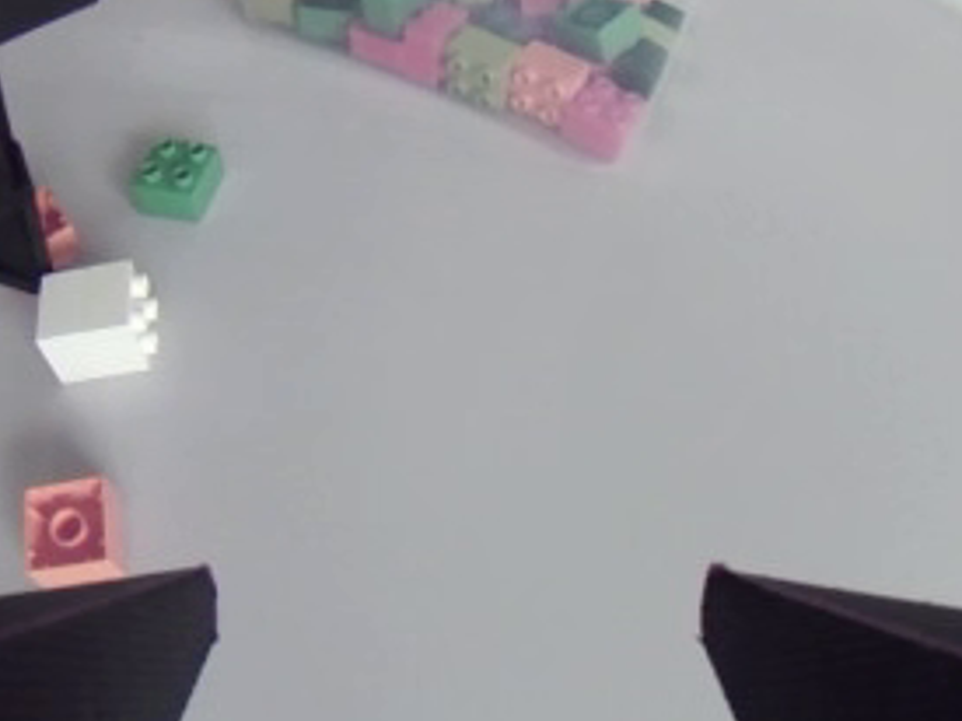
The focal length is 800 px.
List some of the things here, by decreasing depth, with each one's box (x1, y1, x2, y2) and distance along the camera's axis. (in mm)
green toy brick: [294, 4, 353, 46], 380 mm
pink toy brick: [346, 4, 469, 88], 366 mm
green toy brick: [444, 24, 521, 112], 358 mm
pink toy brick: [560, 74, 644, 161], 338 mm
pink toy brick: [511, 42, 595, 130], 337 mm
green toy brick: [129, 136, 224, 224], 319 mm
pink toy brick: [35, 186, 80, 270], 309 mm
green toy brick: [609, 38, 668, 98], 306 mm
white toy brick: [35, 262, 157, 385], 271 mm
pink toy brick: [24, 476, 126, 588], 245 mm

